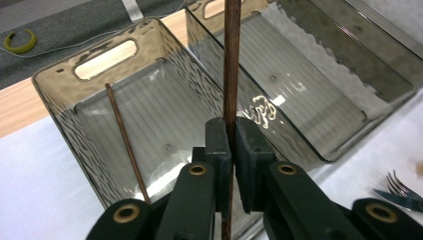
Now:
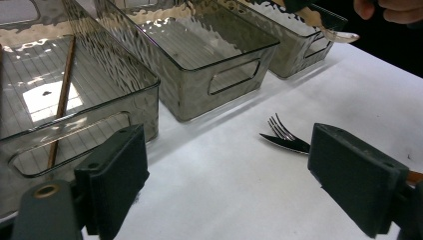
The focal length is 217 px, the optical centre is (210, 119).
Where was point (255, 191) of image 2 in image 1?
out of view
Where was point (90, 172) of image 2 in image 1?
on the gripper
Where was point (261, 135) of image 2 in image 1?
[375, 191]
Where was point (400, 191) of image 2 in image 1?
on the gripper
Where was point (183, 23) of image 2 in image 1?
[271, 20]
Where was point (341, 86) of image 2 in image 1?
out of view
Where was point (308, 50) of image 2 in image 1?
out of view
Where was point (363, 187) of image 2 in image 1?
on the gripper
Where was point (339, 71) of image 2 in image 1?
out of view
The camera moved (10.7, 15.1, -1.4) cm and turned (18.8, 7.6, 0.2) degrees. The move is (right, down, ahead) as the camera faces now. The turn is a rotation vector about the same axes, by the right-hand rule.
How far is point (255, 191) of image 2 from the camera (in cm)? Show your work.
In image 1: out of view, so can't triangulate
Estimated depth: about 21.3 cm
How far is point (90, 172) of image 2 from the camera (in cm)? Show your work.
In image 1: it moves with the camera, so can't triangulate
Estimated depth: about 6.1 cm
